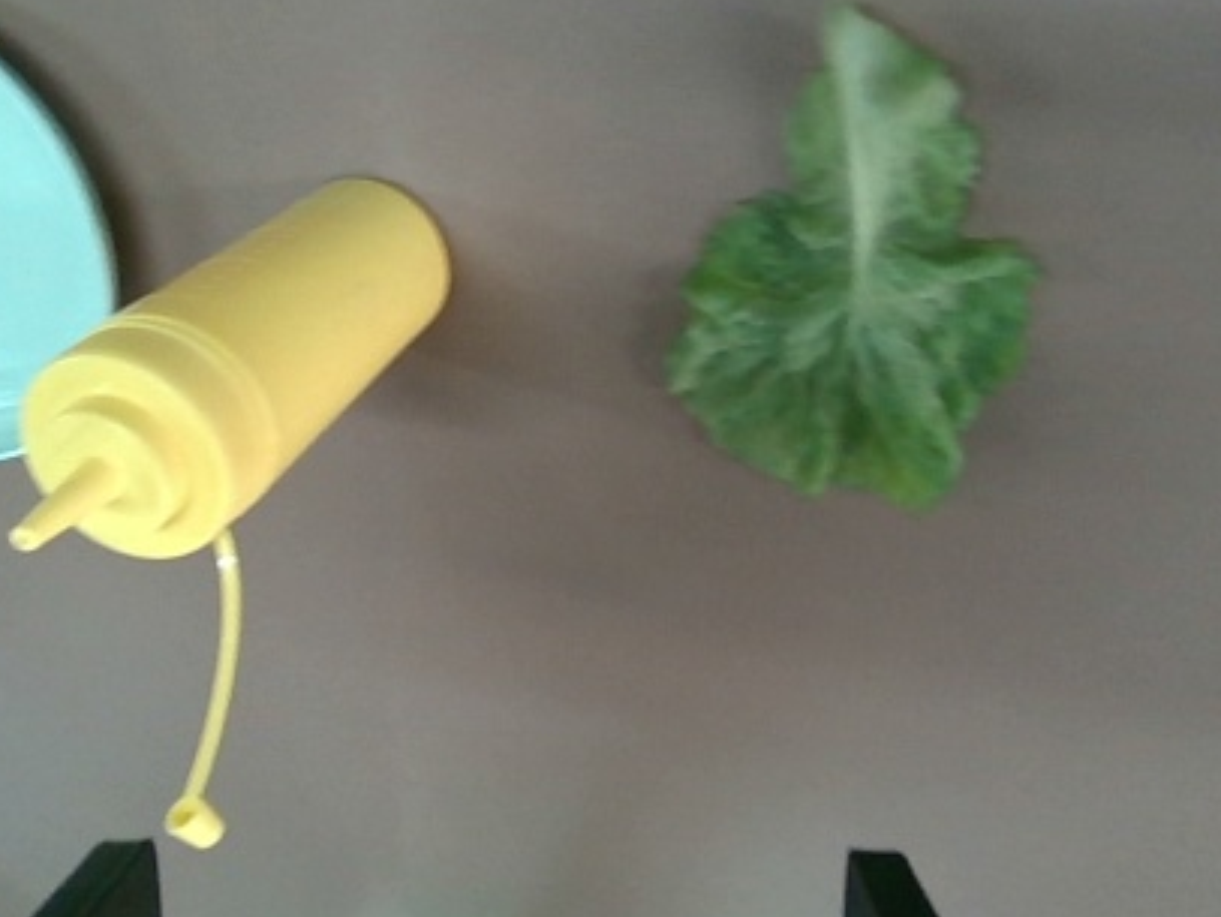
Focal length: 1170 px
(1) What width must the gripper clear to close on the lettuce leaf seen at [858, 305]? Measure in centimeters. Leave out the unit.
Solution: 10.7
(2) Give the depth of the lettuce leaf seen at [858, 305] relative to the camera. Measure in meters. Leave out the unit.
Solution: 0.386
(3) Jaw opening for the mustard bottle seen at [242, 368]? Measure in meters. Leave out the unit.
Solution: 0.060
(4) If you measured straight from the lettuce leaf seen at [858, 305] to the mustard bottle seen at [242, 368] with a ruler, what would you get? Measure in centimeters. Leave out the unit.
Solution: 19.9
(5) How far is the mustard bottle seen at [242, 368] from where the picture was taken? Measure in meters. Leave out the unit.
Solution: 0.308
